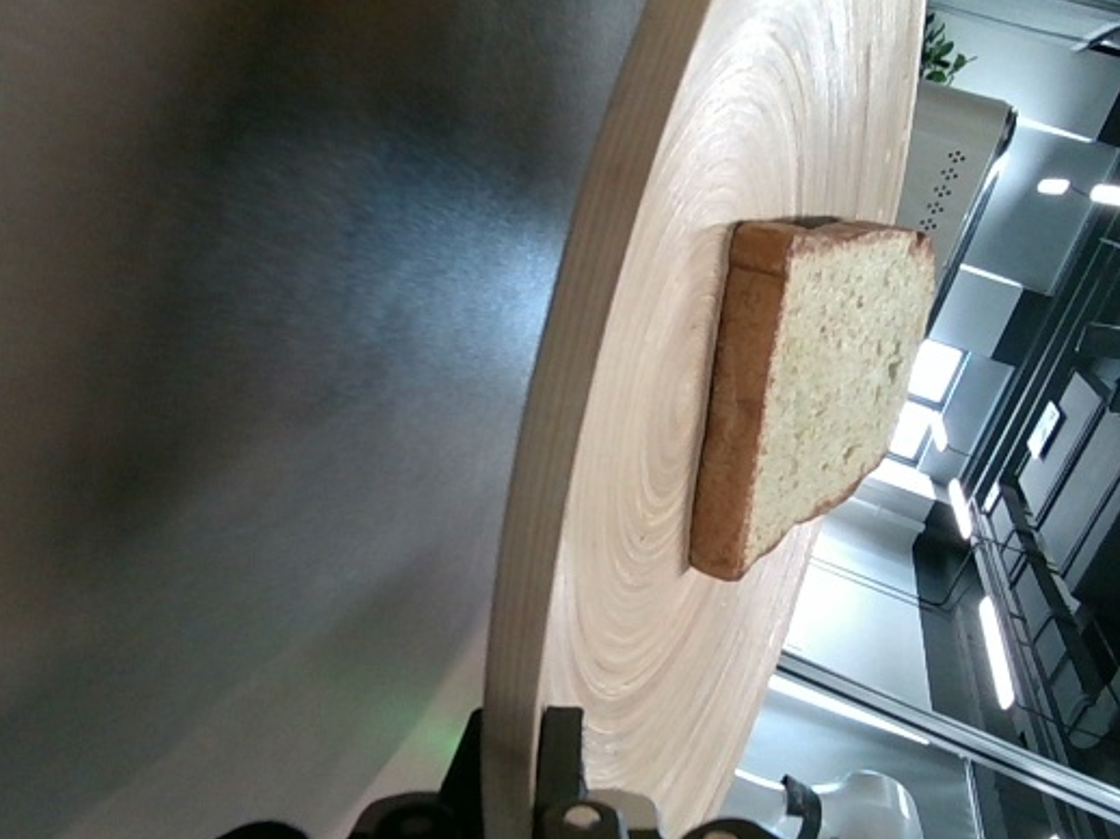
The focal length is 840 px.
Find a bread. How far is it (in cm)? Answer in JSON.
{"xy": [822, 312], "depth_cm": 19.3}
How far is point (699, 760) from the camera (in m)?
0.267
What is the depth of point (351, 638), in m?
0.219
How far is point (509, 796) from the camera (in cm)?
12.6
